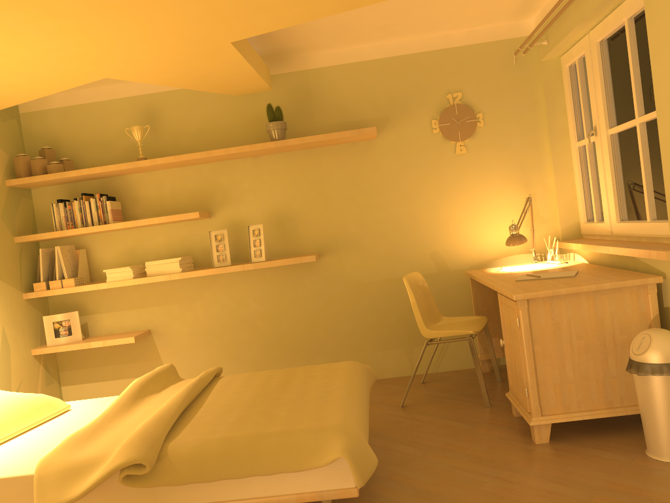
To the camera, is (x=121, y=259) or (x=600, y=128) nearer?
(x=600, y=128)

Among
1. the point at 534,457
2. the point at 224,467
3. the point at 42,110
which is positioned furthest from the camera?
the point at 42,110

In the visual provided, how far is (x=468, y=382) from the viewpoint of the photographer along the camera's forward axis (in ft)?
12.7

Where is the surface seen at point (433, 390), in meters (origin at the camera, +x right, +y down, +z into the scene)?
(0.64, 0.91, 3.80)

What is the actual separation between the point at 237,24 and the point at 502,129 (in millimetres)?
2160

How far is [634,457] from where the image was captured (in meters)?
2.47

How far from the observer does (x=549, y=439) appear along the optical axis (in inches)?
109

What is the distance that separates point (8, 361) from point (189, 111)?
2.11 meters

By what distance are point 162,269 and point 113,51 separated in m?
1.62

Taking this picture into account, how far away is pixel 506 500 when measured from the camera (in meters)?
2.25

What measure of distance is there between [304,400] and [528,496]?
966 mm

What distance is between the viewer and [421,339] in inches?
166

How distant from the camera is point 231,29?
9.22ft

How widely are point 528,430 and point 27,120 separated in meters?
4.02

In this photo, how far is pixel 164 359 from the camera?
435 centimetres

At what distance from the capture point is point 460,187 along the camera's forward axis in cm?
416

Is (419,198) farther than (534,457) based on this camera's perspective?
Yes

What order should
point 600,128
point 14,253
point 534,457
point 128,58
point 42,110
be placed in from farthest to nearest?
1. point 42,110
2. point 14,253
3. point 600,128
4. point 128,58
5. point 534,457

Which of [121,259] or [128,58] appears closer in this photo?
[128,58]

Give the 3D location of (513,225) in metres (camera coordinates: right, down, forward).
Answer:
(1.13, -0.16, 3.69)

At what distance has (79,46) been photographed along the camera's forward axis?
276 centimetres

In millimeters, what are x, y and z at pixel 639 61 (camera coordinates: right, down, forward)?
(1562, -971, 2975)

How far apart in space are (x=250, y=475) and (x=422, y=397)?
6.07ft
